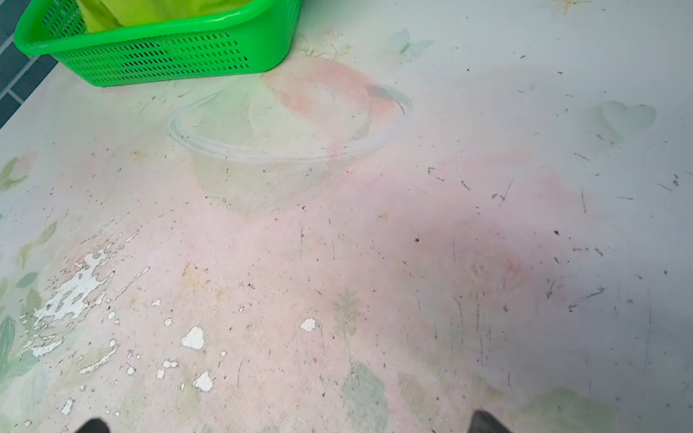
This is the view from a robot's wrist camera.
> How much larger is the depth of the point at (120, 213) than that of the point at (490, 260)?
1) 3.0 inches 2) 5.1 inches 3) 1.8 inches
1
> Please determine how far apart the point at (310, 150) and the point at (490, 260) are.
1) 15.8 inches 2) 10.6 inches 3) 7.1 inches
3
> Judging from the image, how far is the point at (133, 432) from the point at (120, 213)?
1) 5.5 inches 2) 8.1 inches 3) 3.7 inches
2
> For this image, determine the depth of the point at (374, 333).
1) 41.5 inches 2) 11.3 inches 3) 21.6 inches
2
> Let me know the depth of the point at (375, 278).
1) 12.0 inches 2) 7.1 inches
1
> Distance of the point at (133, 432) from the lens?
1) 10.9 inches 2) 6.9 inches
1
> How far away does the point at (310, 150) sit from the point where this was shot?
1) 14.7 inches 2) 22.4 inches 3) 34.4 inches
1
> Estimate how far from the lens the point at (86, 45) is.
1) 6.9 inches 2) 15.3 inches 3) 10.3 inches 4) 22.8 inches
2
